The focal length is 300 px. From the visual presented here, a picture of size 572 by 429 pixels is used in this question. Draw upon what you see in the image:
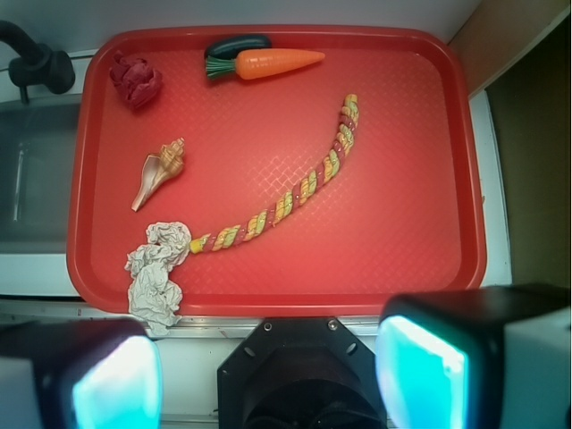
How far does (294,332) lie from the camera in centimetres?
26.4

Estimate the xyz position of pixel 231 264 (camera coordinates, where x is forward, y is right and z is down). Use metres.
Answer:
(0.282, -0.038, 0.044)

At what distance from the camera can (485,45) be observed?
0.257m

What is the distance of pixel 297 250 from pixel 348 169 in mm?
97

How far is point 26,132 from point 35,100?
0.039 meters

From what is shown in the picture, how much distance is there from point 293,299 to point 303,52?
0.823 ft

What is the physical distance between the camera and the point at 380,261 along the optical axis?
0.938ft

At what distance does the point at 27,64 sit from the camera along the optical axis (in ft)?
0.892

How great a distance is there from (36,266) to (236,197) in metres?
0.226

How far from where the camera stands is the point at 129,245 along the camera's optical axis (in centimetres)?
28.7

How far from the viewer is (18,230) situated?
299 mm

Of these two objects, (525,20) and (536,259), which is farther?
(536,259)

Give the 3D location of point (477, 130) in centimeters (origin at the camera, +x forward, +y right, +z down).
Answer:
(31.1, 22.8, -9.9)

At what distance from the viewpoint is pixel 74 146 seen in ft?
1.017

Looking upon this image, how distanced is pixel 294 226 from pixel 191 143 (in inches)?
5.35

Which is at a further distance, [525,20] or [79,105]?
[79,105]

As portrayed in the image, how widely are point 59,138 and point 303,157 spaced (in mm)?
269

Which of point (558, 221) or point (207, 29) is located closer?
point (558, 221)

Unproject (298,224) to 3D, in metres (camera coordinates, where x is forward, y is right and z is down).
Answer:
(0.287, 0.026, 0.006)

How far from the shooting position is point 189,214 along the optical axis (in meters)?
0.291

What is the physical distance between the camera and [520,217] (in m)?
0.287
